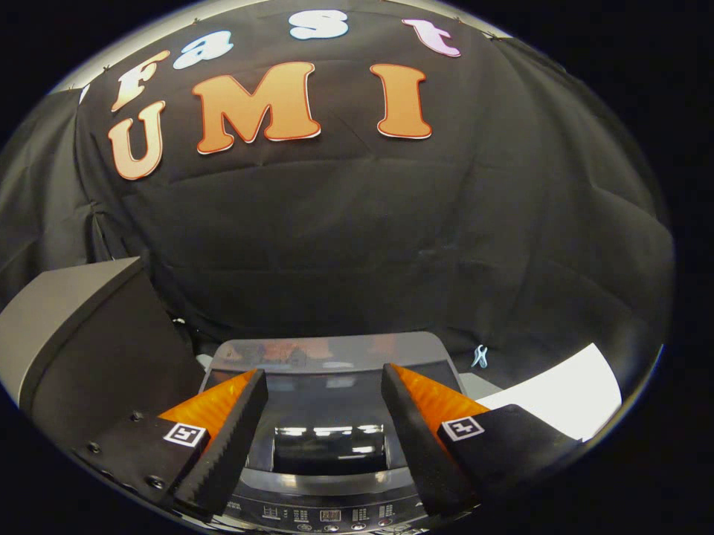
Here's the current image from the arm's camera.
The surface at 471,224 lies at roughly 74.7 cm from the camera.
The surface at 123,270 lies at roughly 17.7 cm from the camera.
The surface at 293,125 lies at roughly 53.8 cm from the camera.
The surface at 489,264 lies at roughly 82.7 cm from the camera.
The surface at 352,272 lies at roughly 81.1 cm from the camera.
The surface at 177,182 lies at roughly 56.5 cm from the camera.
